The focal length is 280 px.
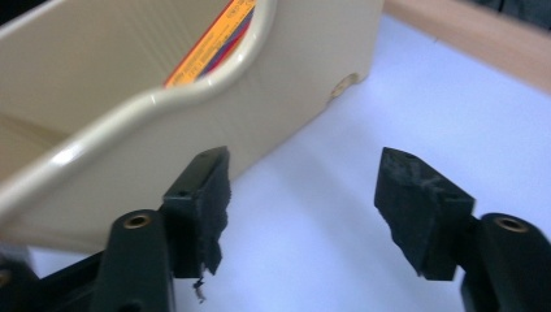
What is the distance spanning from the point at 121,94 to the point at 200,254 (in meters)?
0.329

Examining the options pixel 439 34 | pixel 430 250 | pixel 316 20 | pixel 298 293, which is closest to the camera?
pixel 430 250

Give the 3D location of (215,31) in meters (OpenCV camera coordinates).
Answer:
(-0.052, -0.107, 0.244)

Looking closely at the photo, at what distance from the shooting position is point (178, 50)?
0.351 metres

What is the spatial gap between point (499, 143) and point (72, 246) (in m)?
0.365

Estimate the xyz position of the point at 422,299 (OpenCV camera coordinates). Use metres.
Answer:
(0.114, 0.111, 0.216)

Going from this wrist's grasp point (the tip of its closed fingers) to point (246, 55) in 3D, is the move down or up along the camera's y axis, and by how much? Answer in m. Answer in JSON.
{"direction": "up", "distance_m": 0.070}

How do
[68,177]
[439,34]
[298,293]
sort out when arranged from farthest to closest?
[439,34], [298,293], [68,177]

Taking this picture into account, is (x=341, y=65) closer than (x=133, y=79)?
Yes

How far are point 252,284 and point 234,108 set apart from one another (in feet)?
0.501

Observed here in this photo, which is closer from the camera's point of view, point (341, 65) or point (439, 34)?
point (341, 65)

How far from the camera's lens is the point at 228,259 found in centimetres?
26.2

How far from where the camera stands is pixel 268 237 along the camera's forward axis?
0.263 metres

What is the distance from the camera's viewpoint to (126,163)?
0.182m

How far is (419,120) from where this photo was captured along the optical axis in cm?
28.3

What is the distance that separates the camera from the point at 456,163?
0.256 m

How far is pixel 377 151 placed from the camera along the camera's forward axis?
0.278 metres

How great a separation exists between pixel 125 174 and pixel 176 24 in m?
0.221

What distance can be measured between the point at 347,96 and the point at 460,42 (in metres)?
0.145

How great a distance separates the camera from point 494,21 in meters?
0.331

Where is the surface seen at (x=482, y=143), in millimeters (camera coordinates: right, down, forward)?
(192, -11, 259)

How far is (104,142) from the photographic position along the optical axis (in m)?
0.160

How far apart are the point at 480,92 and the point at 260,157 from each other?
23.2 cm

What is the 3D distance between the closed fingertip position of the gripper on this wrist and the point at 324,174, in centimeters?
17.2

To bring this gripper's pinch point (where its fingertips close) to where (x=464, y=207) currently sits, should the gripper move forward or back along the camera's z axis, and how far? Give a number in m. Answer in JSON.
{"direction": "back", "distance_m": 0.045}

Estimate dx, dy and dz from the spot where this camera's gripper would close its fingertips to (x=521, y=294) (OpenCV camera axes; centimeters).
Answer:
(3.2, 1.6, -6.6)

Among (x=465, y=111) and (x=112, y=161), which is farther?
(x=465, y=111)
